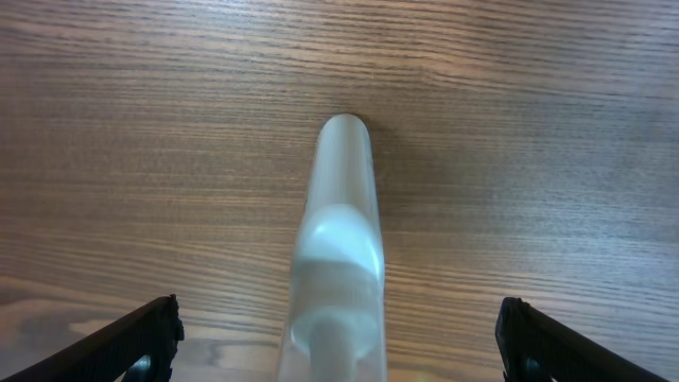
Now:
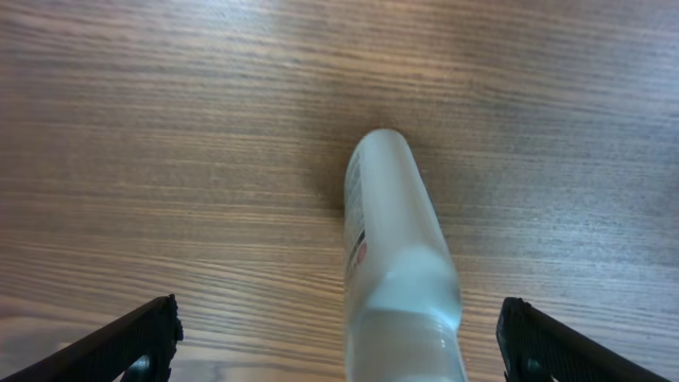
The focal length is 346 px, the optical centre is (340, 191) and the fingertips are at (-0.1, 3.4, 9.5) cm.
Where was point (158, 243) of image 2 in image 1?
[151, 227]
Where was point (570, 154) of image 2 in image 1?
[521, 133]
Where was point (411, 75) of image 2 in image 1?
[364, 64]
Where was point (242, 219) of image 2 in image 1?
[225, 202]
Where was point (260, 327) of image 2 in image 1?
[250, 305]
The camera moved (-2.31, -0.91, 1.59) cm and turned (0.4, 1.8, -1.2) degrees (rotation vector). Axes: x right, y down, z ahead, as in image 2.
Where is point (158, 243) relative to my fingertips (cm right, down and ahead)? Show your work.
Same point in image 1: (151, 227)
Lens distortion: small
Without the rotation = (151, 227) rotated by (-0.4, -1.8, 1.2) degrees = (136, 226)
Shift in x = 136 - 158 = -22 px
Pixels from centre = 136 - 340 = -204 px
Depth = (focal length · move right - pixels from centre · move ahead) / shift = (346 · (-2.31) - (-204) · 1.59) / (-22) = (-799.26 - (-324.36)) / (-22) = -474.9 / (-22) = 21.6 cm
Right of the camera = (x - centre x) · depth / focal length = (158 - 340) · 21.6 / 346 = -11.4 cm
Down from the camera = (y - centre y) · depth / focal length = (243 - 191) · 21.6 / 346 = 3.2 cm
From the fingertips = (right, down, depth) - fingertips = (-11.4, 3.2, 21.6) - (-0.1, 3.4, 9.5) = (-11.3, -0.2, 12.1) cm
If I closed now, would that point be between the fingertips? no
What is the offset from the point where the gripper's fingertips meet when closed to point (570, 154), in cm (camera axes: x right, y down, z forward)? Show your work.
Same point in image 1: (521, 133)
Lens distortion: small
Without the rotation = (521, 133) rotated by (-0.4, -1.8, 1.2) degrees = (508, 140)
Shift in x = 508 - 570 = -62 px
Pixels from centre = 508 - 340 = 168 px
Depth = (focal length · move right - pixels from centre · move ahead) / shift = (346 · (-2.31) - 168 · 1.59) / (-62) = (-799.26 - 267.12) / (-62) = -1066.38 / (-62) = 17.2 cm
Right of the camera = (x - centre x) · depth / focal length = (570 - 340) · 17.2 / 346 = 11.4 cm
Down from the camera = (y - centre y) · depth / focal length = (154 - 191) · 17.2 / 346 = -1.8 cm
From the fingertips = (right, down, depth) - fingertips = (11.4, -1.8, 17.2) - (-0.1, 3.4, 9.5) = (11.5, -5.2, 7.7) cm
If I closed now, would that point be between the fingertips? no
